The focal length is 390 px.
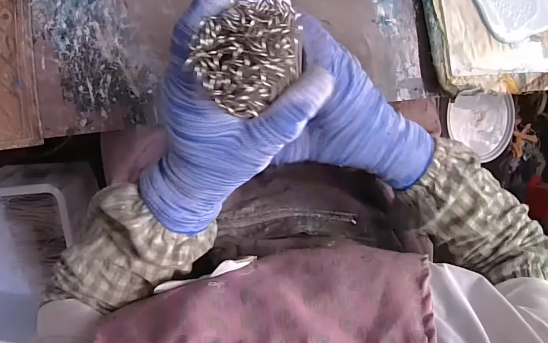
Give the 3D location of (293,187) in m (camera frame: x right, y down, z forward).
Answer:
(0.023, 0.018, 0.447)

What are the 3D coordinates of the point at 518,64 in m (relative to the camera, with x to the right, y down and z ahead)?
(0.318, -0.123, 0.415)

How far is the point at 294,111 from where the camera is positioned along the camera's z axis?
21.9 centimetres

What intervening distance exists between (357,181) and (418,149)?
188mm

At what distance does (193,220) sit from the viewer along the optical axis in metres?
0.274

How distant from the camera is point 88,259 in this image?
291 mm

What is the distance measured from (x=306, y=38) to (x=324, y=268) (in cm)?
17.3

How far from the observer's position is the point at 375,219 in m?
0.447

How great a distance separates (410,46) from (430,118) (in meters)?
0.134

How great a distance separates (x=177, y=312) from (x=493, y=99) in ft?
2.692

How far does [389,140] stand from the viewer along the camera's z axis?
1.007 feet

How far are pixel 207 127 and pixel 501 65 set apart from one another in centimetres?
38.9

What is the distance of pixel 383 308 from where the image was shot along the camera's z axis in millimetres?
257

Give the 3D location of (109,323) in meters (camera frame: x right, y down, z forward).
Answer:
(-0.121, 0.121, 0.268)

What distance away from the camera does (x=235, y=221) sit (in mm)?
409

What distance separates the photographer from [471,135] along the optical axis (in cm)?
78.3

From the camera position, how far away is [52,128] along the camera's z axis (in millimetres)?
401

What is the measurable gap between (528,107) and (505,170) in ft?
0.668
